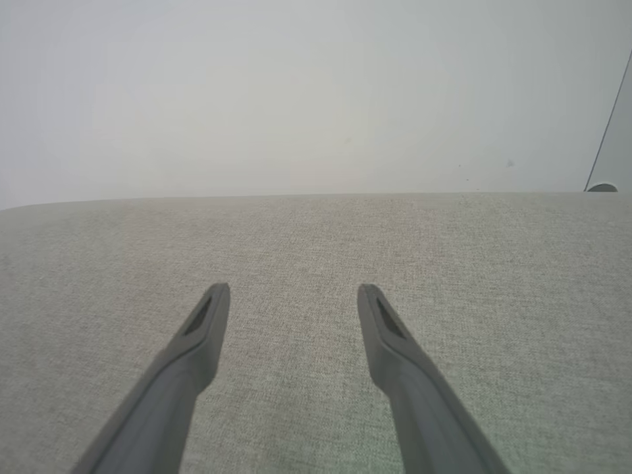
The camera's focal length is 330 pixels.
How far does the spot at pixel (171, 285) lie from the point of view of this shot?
22.1 cm
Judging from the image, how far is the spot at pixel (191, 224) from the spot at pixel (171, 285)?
9.2 cm
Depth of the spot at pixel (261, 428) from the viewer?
13.5 cm
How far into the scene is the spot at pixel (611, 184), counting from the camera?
50.8 cm
